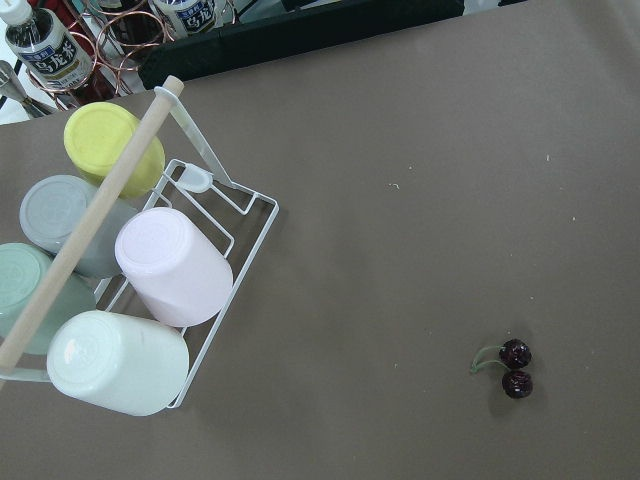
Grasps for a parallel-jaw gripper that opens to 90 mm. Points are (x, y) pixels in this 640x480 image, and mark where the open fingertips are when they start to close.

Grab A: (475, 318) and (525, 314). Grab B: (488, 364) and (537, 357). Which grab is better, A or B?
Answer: B

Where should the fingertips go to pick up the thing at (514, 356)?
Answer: [[486, 367], [538, 370]]

